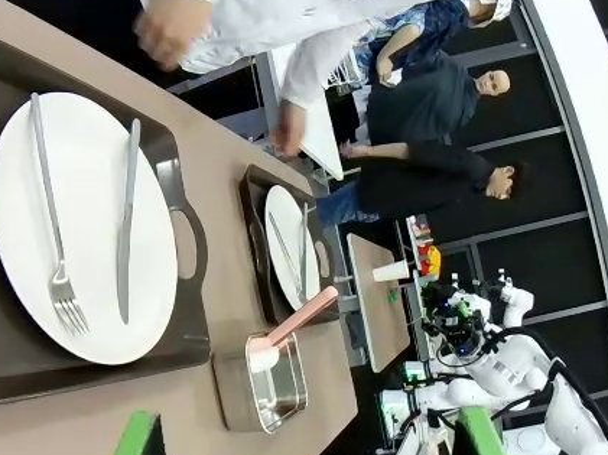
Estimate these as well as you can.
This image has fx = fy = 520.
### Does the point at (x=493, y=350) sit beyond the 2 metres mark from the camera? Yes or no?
No.

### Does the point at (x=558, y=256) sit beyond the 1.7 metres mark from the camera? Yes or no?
Yes.

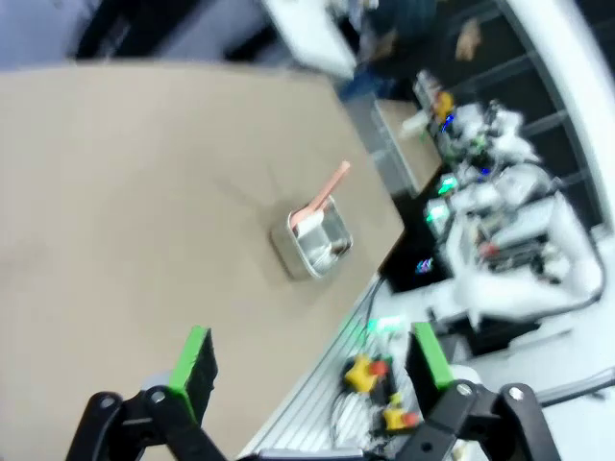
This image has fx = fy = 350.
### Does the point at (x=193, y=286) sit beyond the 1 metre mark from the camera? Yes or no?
No.

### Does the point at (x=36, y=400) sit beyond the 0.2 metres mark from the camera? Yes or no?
Yes.

